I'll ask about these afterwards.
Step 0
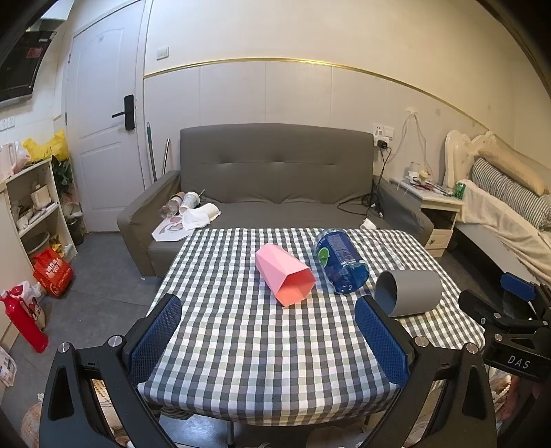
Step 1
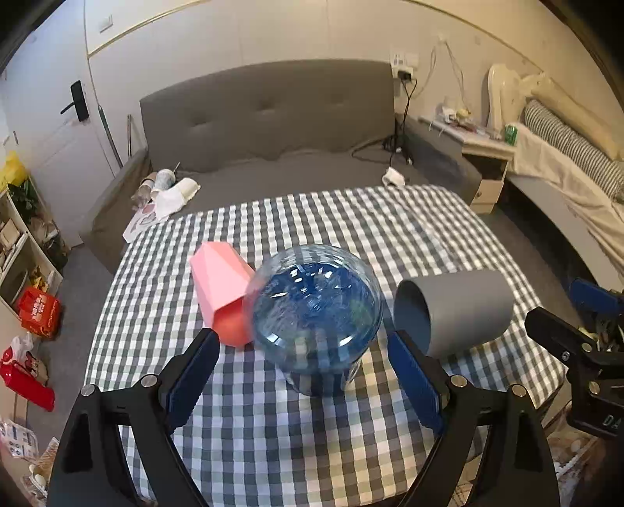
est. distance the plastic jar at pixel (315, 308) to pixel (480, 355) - 194 mm
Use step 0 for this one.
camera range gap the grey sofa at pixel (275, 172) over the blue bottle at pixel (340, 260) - 842 mm
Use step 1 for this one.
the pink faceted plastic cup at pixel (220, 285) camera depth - 183 mm
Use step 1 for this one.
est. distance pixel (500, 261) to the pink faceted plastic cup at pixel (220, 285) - 350 mm
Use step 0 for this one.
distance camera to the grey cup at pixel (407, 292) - 236 mm
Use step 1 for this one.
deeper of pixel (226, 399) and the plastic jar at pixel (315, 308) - Pixel (226, 399)
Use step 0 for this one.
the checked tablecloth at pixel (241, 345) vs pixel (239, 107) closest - The checked tablecloth at pixel (241, 345)
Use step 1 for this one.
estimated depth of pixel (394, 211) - 323 mm
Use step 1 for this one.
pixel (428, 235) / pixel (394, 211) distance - 63 mm
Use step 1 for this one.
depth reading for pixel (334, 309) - 107 mm
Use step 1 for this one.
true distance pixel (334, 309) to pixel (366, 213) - 246 mm
